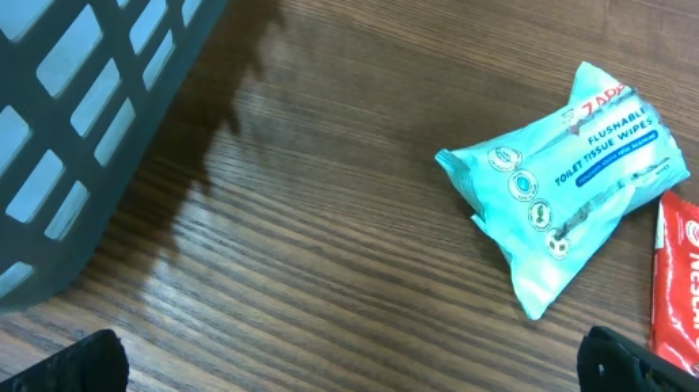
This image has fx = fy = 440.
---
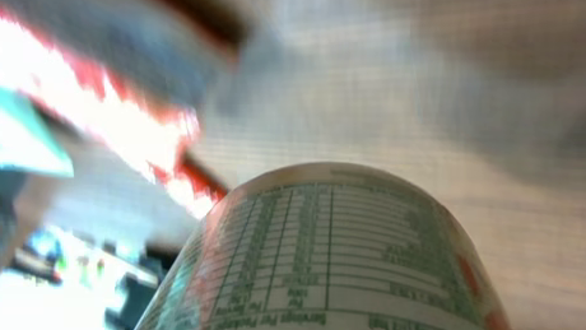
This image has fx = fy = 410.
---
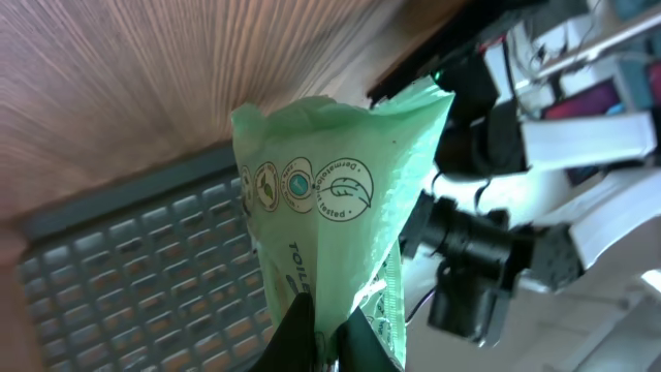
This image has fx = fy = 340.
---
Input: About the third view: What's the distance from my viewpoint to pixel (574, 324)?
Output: 2862 mm
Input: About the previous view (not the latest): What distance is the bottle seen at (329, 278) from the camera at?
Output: 65 mm
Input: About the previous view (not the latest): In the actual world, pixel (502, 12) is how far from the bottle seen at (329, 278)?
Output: 62 mm
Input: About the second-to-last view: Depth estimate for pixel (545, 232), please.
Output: 141 mm
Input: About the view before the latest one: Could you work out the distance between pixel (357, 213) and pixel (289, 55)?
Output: 56 mm
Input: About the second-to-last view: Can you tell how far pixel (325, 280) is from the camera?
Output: 64 mm
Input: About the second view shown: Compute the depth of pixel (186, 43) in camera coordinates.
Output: 111 mm
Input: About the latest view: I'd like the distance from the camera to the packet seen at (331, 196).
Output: 86 mm
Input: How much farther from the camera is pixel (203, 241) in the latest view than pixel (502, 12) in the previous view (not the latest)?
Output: 314 mm
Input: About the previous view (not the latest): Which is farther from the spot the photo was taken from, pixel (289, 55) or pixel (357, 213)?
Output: pixel (289, 55)
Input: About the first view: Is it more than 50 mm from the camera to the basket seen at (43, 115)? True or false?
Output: true
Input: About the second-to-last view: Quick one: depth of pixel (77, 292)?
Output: 2377 mm
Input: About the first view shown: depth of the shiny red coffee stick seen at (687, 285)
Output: 205 mm
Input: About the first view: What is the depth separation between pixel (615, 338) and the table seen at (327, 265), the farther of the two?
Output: 123 mm
